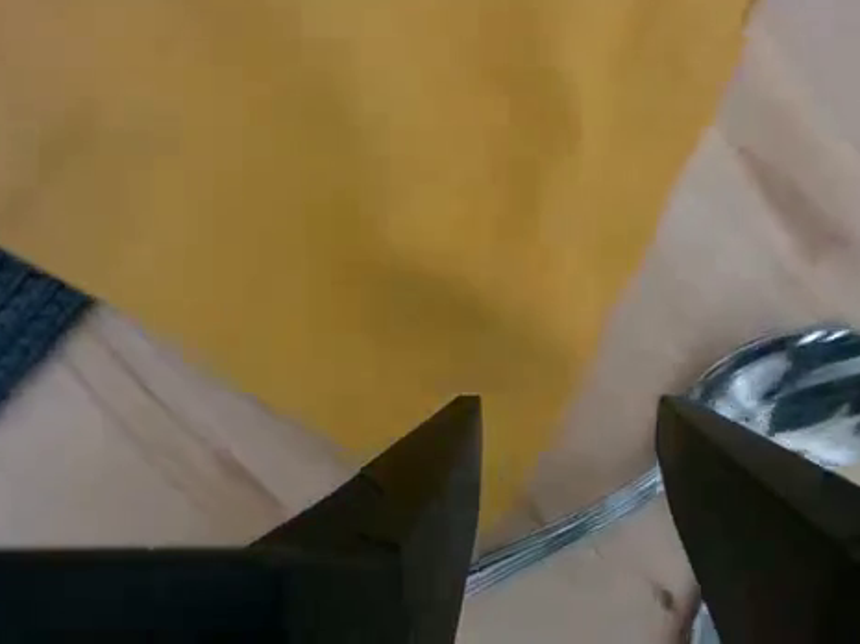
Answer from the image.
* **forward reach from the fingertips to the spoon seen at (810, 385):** 3 cm
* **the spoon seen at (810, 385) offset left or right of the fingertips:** right 6 cm
